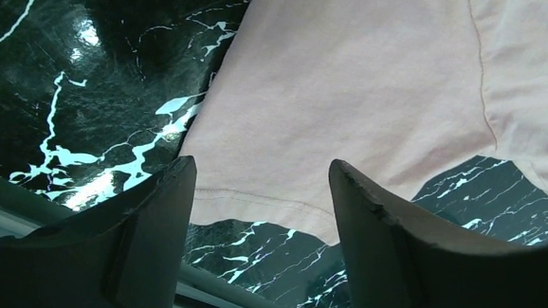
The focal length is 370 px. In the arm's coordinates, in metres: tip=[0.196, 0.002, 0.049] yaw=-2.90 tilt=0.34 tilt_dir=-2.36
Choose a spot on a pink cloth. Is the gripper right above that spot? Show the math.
Pink cloth: at (399, 49)
Going straight down, the gripper lands at: (238, 108)
Offset right in the image ≈ 0.081 m
Offset up in the image ≈ 0.021 m
Image right, in the arm's axes = (cos(yaw), sin(yaw)) = (cos(-2.90), sin(-2.90)) = (-0.971, -0.239)
Image up, in the arm's axes = (-sin(yaw), cos(yaw)) = (0.239, -0.971)
Move = offset right × image right + offset up × image up = 0.081 × (-0.971, -0.239) + 0.021 × (0.239, -0.971) = (-0.074, -0.040) m
New position = tip + move = (0.196, 0.002) + (-0.074, -0.040) = (0.122, -0.038) m
Distance to move = √((-0.074)² + (-0.040)²) = 0.084 m
Lined up (within 0.02 m)? 0.084 ≥ 0.02, so no
